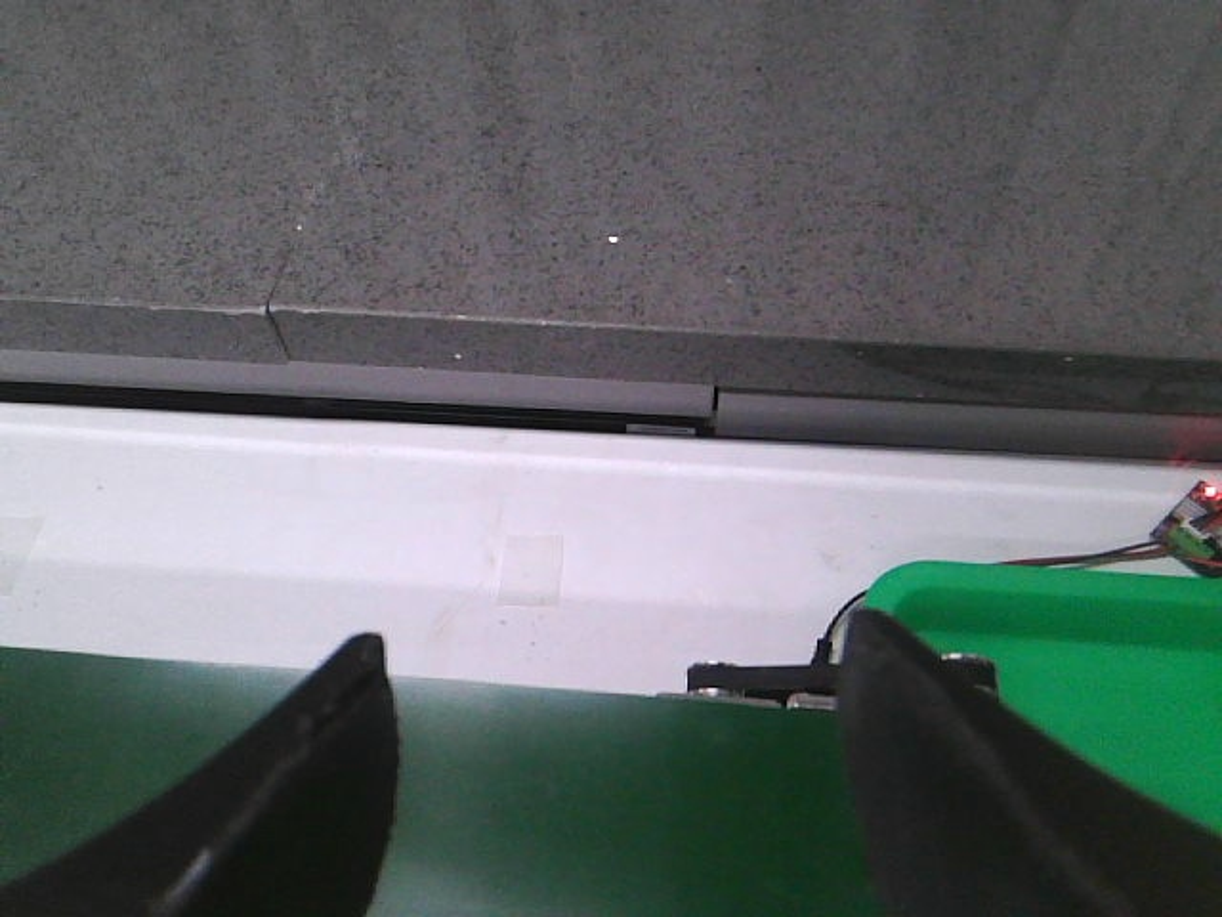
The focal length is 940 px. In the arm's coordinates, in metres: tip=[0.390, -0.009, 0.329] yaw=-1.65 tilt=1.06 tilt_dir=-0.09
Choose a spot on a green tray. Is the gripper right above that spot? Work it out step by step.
Green tray: pixel (1070, 652)
Where the gripper would land: below the picture
Offset right in the picture: about 0.211 m
Offset up in the picture: about 0.158 m
Picture right, in the arm's axes = (cos(yaw), sin(yaw)) = (cos(-1.65), sin(-1.65)) = (-0.079, -0.997)
Picture up, in the arm's axes = (-sin(yaw), cos(yaw)) = (0.997, -0.079)
Move = offset right * picture right + offset up * picture up = 0.211 * (-0.079, -0.997) + 0.158 * (0.997, -0.079) = (0.141, -0.223) m
Target = tip + move = (0.390, -0.009) + (0.141, -0.223) = (0.531, -0.232) m
Length of the move = sqrt(0.141^2 + (-0.223)^2) = 0.264 m
Lined up (within 0.02 m)? 0.264 >= 0.02, so no
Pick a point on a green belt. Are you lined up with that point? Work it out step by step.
Green belt: pixel (575, 805)
Where the gripper would land: below the picture
Offset right in the picture: about -0.016 m
Offset up in the picture: about 0.070 m
Picture right, in the arm's axes = (cos(yaw), sin(yaw)) = (cos(-1.65), sin(-1.65)) = (-0.079, -0.997)
Picture up, in the arm's axes = (-sin(yaw), cos(yaw)) = (0.997, -0.079)
Move = offset right * picture right + offset up * picture up = -0.016 * (-0.079, -0.997) + 0.070 * (0.997, -0.079) = (0.071, 0.010) m
Target = tip + move = (0.390, -0.009) + (0.071, 0.010) = (0.461, 0.001) m
Length of the move = sqrt(0.071^2 + 0.010^2) = 0.072 m
Lined up (within 0.02 m)? 0.072 >= 0.02, so no
